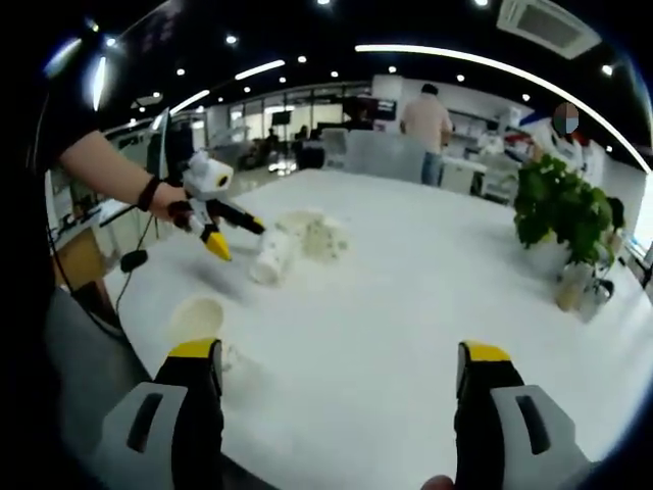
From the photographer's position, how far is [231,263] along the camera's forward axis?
1.390 ft

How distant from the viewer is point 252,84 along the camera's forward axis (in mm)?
4177

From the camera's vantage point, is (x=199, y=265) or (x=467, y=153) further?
(x=467, y=153)

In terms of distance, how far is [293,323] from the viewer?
0.302 metres

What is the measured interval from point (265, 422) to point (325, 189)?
2.761 ft

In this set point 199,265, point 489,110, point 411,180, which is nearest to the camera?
point 199,265

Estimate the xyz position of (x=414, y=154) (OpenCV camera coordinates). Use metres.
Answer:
(0.416, -0.501, 1.028)

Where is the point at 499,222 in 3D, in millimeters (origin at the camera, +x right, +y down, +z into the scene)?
(643, -105, 678)

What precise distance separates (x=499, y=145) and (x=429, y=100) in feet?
6.923

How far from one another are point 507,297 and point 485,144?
3.949m

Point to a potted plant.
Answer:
(561, 209)

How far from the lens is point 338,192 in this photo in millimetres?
859

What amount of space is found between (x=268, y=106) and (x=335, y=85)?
1843 mm

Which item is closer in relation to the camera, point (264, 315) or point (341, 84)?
point (264, 315)

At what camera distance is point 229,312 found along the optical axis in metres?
0.310

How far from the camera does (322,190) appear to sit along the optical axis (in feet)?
2.875

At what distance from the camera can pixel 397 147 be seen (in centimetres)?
105.8

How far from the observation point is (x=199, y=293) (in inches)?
13.42
